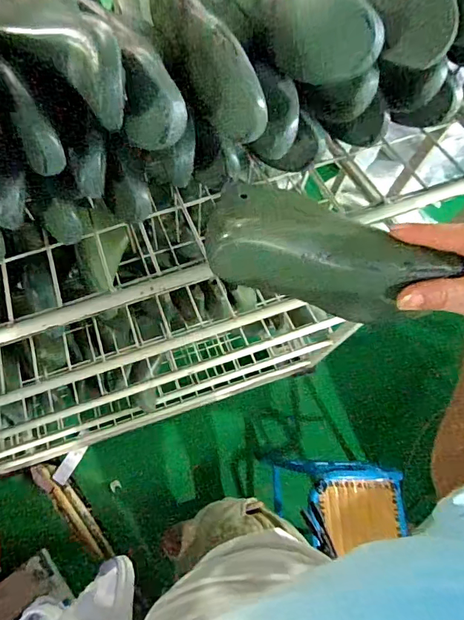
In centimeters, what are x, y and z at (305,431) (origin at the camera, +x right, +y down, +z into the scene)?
(24.4, 42.4, 150.3)

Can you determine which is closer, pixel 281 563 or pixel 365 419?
pixel 281 563

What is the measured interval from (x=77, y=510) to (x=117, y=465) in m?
0.193

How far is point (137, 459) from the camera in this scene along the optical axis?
4.824 ft

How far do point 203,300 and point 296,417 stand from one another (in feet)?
2.568

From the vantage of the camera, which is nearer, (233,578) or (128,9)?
(233,578)

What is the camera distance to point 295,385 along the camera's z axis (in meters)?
1.521

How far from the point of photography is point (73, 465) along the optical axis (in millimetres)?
1441

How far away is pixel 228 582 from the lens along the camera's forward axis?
46.4 centimetres

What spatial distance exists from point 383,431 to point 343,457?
6.66 inches

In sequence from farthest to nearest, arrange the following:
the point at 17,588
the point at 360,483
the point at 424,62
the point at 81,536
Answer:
the point at 81,536 > the point at 17,588 > the point at 360,483 > the point at 424,62

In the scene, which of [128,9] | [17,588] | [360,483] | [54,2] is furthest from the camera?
[17,588]

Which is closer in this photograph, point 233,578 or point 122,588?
point 233,578

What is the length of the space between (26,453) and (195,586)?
1.002 metres

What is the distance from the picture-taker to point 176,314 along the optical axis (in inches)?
34.81

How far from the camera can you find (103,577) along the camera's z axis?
60.6cm

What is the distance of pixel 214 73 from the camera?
1.313 feet

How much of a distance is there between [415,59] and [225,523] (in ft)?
2.119

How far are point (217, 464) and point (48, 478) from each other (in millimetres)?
593

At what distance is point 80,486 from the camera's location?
4.684 feet

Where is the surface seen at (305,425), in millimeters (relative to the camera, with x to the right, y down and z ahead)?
(242, 404, 1505)

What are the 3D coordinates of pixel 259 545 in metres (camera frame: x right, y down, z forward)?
(0.029, 0.284, 0.514)

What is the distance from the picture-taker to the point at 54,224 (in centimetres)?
43.9
